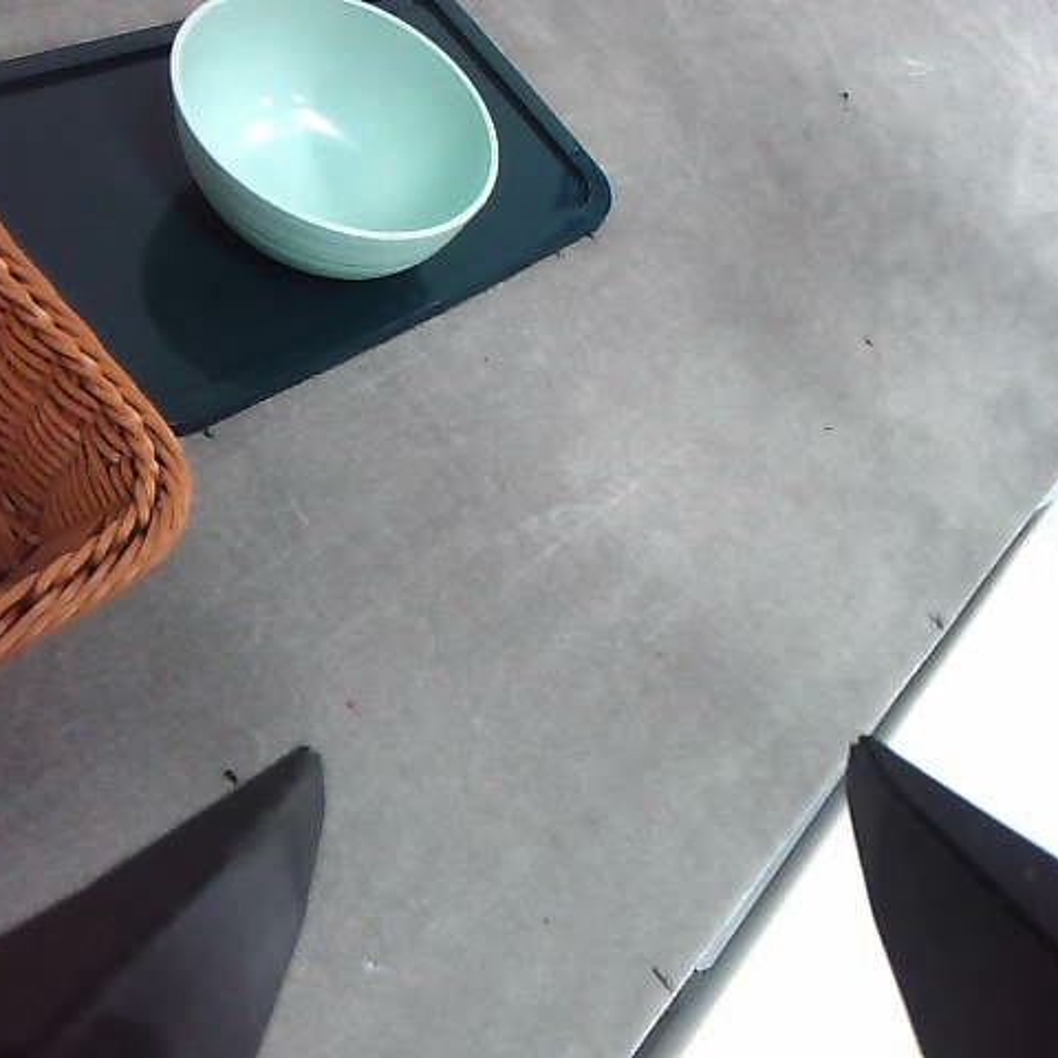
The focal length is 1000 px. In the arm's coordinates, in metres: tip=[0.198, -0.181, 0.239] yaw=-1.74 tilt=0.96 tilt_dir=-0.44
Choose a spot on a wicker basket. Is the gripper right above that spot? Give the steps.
Wicker basket: pixel (27, 479)
Spot straight below the gripper: (324, 997)
Gap right in the picture ≈ -0.112 m
Gap up in the picture ≈ 0.134 m
Picture right, in the arm's axes = (cos(yaw), sin(yaw)) = (cos(-1.74), sin(-1.74)) = (-0.168, -0.986)
Picture up, in the arm's axes = (-sin(yaw), cos(yaw)) = (0.986, -0.168)
Move = gap right × picture right + gap up × picture up = -0.112 × (-0.168, -0.986) + 0.134 × (0.986, -0.168) = (0.151, 0.088) m
New position = tip + move = (0.198, -0.181) + (0.151, 0.088) = (0.349, -0.093) m
Length of the move = √(0.151² + 0.088²) = 0.175 m
Lined up (within 0.02 m)? 0.175 ≥ 0.02, so no
